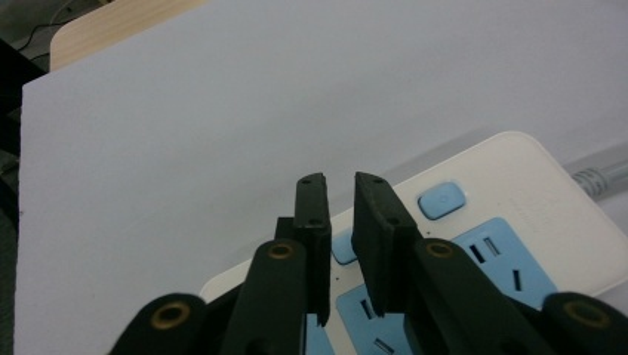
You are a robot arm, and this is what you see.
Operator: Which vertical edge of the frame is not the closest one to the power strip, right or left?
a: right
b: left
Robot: b
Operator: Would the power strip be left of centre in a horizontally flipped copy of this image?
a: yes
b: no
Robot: a
